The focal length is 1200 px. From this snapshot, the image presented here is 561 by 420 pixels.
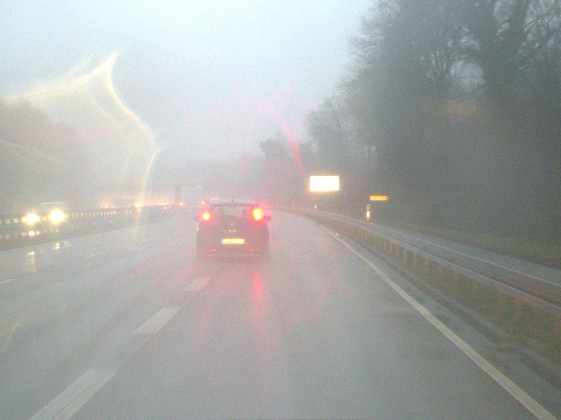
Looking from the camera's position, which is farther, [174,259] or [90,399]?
[174,259]

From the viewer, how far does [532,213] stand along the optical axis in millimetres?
45298

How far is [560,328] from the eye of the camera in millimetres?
13270

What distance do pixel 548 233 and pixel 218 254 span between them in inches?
735

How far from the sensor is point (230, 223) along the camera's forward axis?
26.2 metres

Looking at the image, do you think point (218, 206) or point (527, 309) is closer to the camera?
point (527, 309)

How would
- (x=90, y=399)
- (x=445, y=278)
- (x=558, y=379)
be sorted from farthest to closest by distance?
(x=445, y=278), (x=558, y=379), (x=90, y=399)

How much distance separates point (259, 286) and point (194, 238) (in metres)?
1.76

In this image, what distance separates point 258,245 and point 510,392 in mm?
16749

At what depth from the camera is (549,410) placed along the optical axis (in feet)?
28.8

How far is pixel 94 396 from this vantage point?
8851 mm

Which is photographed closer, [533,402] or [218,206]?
[533,402]

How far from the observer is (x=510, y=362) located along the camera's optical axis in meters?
11.1

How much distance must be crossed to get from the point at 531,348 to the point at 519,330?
77 cm

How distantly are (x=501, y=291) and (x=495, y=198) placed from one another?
33457 millimetres

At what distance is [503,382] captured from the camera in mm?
10190

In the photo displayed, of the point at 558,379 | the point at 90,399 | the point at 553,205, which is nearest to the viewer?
the point at 90,399

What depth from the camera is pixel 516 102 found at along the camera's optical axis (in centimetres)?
6363

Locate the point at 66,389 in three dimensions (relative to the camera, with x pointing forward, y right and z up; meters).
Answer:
(9.17, -1.63, -1.36)

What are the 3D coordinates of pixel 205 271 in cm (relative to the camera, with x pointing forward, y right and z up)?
(2601, -162, -133)

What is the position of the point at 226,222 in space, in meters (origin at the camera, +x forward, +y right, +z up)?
(26.14, -1.17, -0.27)

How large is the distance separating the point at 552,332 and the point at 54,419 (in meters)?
6.30

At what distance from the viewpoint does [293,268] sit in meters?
26.1
